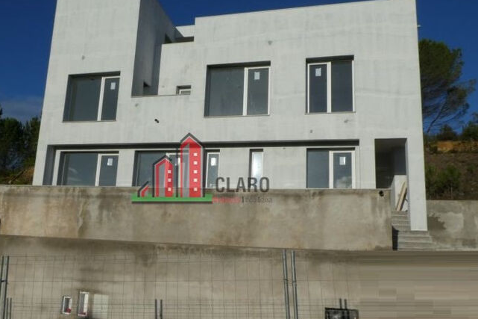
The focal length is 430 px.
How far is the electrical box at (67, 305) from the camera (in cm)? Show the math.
Edge pixels: (67, 295), (65, 314)
Physical size ≈ 35.3 cm
Size in pixels = sqrt((67 - 65)^2 + (314 - 295)^2) = 19 px
Depth = focal length * physical size / size in pixels = 430 * 35.3 / 19 = 798.9 cm
